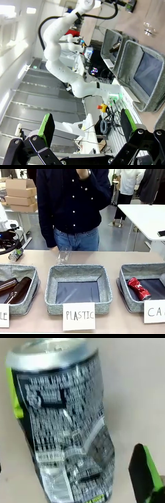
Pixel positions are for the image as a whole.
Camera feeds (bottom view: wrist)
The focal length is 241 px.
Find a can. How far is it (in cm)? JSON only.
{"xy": [62, 435], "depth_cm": 12.8}
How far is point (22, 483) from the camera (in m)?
0.205
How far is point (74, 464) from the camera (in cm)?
13.5
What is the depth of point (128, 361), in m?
0.165
